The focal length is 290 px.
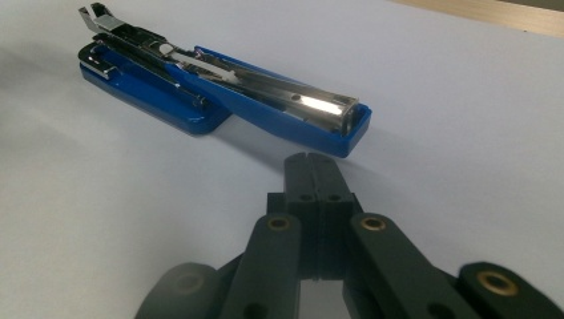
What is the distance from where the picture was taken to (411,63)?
0.660 feet

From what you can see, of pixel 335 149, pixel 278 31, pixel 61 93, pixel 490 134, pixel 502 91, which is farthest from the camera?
pixel 278 31

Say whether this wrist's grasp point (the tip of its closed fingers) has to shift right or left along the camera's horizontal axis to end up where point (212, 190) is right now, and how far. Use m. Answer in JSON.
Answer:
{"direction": "left", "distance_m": 0.043}

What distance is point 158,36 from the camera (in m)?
0.190

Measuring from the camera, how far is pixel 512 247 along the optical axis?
0.117 m

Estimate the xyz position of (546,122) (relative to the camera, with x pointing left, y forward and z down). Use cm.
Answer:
(-14.6, 15.8, -2.0)

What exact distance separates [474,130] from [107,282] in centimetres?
19.5

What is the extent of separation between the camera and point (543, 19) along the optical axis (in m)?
0.269

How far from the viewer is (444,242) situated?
0.120 m

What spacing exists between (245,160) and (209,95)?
39 millimetres

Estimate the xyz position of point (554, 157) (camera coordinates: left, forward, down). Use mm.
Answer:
(-136, 144, -1)

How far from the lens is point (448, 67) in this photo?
7.70 inches

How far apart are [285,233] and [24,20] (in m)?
0.373

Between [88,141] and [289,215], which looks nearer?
[289,215]

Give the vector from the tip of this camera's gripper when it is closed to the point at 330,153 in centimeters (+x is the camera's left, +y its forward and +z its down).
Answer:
(-1.2, 1.0, -0.9)

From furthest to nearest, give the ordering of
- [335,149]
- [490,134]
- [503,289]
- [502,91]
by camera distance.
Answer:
1. [502,91]
2. [490,134]
3. [335,149]
4. [503,289]

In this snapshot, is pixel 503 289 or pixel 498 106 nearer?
pixel 503 289

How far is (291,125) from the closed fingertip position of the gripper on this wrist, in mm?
26

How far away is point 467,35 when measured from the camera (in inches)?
8.64

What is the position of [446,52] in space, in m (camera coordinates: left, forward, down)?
(-0.119, 0.207, -0.077)

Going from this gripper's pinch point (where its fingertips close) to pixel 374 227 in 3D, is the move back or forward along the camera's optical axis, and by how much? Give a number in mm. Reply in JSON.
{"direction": "back", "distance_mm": 46}

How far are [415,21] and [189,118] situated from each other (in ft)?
0.654

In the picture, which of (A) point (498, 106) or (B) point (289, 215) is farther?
(A) point (498, 106)

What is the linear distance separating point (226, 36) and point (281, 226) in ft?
0.701

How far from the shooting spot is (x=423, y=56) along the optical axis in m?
0.206

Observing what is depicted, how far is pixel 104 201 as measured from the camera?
0.144 m
